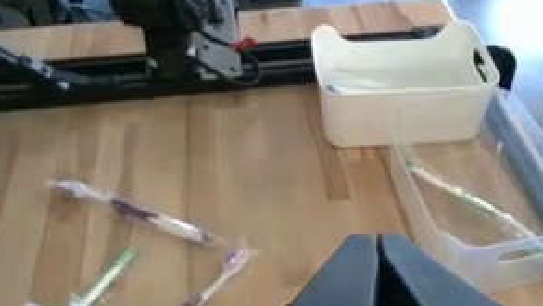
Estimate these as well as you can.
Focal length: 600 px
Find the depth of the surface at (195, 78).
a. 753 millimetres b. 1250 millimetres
a
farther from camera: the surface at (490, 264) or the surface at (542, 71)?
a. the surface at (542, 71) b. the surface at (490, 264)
a
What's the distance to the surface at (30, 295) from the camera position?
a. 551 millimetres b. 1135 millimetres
a
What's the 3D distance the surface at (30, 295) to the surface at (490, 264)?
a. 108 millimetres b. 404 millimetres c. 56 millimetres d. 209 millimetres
b
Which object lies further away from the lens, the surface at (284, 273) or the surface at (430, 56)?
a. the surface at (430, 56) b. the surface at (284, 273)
a
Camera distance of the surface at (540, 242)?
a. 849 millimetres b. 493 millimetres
b
